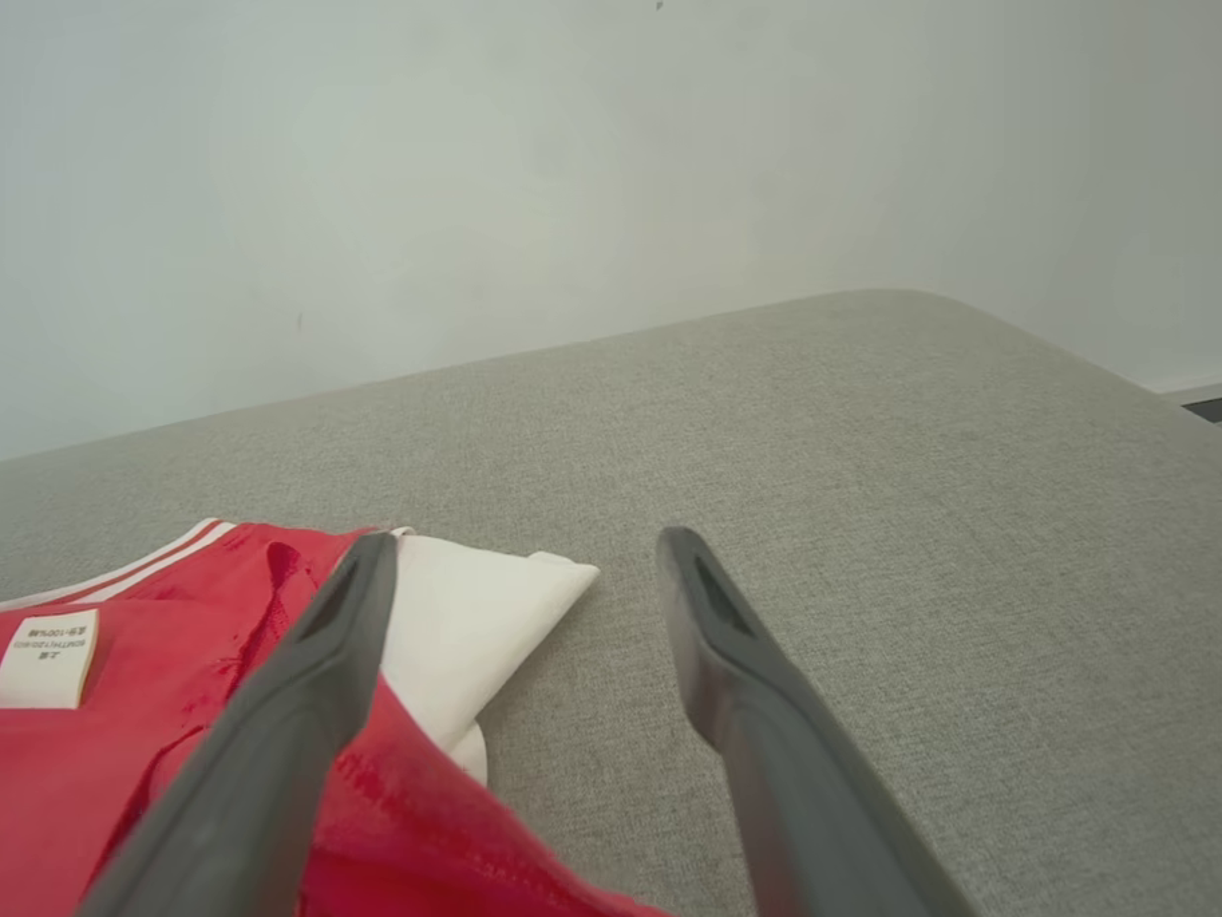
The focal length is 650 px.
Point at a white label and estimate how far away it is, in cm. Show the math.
Position in the image: (46, 660)
Endpoints: (44, 707), (46, 616)
Span in pixels = √((46 - 44)² + (707 - 616)²) = 91 px
True span ≈ 2.8 cm
Distance from the camera = focal length · true span / span in pixels = 650 · 2.8 / 91 = 20.0 cm
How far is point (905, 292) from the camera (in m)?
0.460
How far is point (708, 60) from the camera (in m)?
0.534
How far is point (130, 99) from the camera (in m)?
0.517
